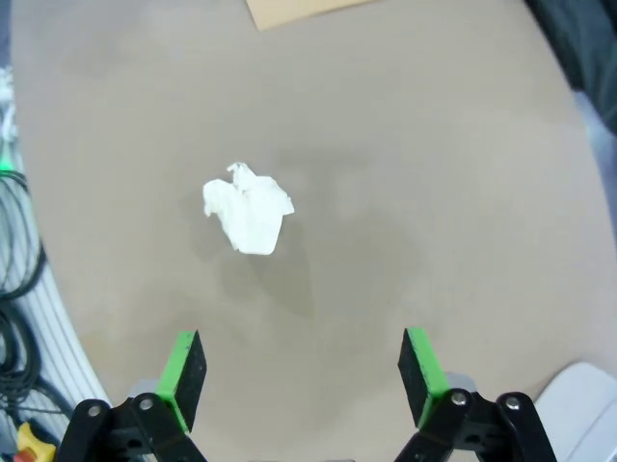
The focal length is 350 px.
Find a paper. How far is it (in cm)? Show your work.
Location: (252, 206)
Endpoints: (223, 231), (277, 186)
Apparent size = sqrt((277 - 223)^2 + (231 - 186)^2) = 70 px
True size: about 5.5 cm
Distance from the camera = focal length * true size / apparent size = 350 * 5.5 / 70 = 27.5 cm
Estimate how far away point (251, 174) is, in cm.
27.7
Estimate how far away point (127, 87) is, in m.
0.290
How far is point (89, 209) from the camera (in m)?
0.298
